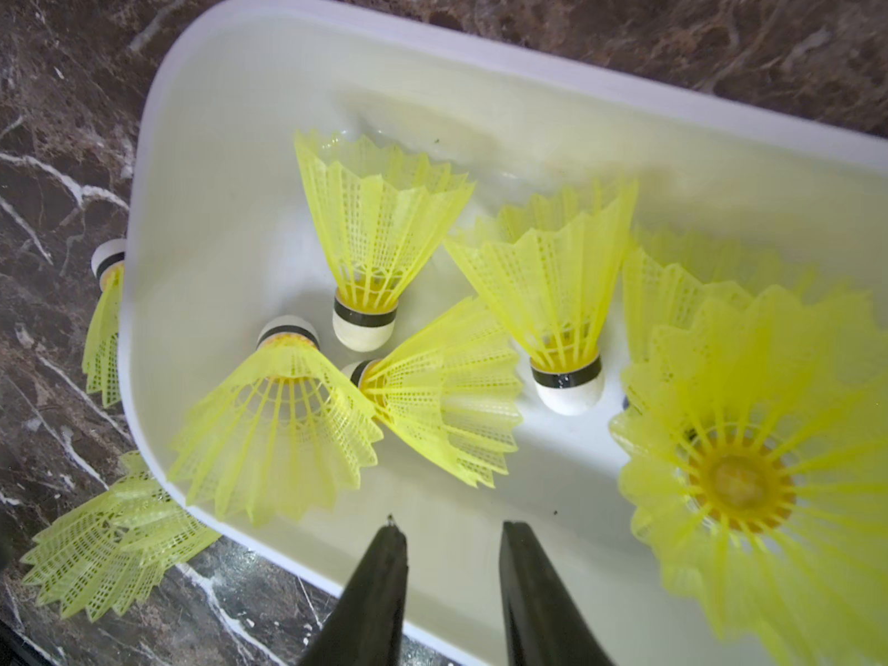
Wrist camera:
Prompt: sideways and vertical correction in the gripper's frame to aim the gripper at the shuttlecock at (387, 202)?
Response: Left 0.024 m, up 0.067 m

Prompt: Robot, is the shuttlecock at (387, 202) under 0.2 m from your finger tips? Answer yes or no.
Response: Yes

